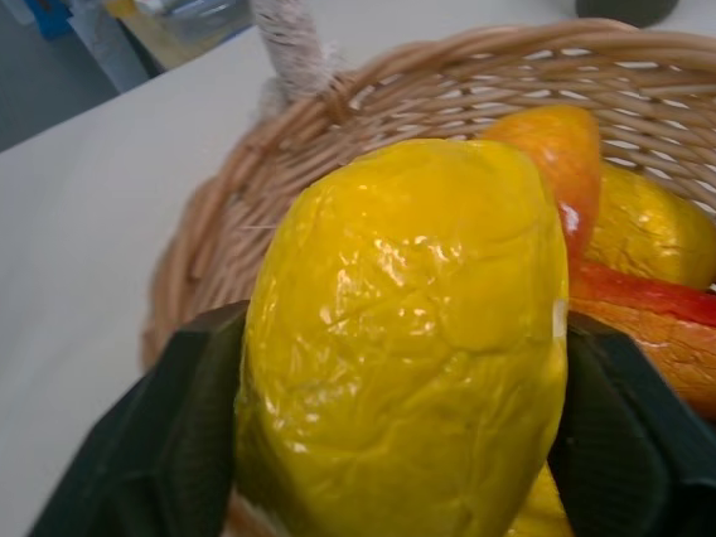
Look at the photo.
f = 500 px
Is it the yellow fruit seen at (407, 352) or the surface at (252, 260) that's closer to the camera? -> the yellow fruit seen at (407, 352)
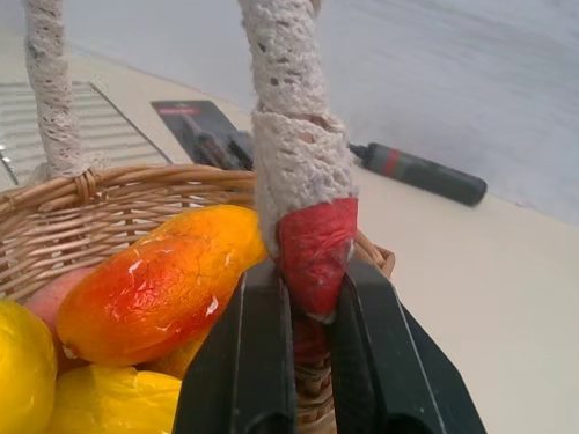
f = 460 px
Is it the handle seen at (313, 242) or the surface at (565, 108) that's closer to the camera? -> the handle seen at (313, 242)
